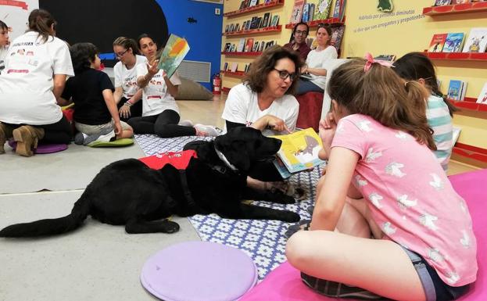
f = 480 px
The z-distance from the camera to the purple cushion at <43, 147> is 3.26 metres.
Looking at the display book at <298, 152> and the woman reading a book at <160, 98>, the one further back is the woman reading a book.
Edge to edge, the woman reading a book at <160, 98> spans 0.47 metres.
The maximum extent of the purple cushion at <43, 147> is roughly 0.39 metres.
